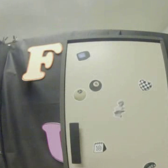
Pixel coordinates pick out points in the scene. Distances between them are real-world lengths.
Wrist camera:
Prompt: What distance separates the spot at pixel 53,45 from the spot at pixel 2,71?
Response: 39.7cm

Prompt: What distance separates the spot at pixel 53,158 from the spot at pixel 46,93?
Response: 41.3cm

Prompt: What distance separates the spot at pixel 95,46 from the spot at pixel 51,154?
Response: 67.4cm

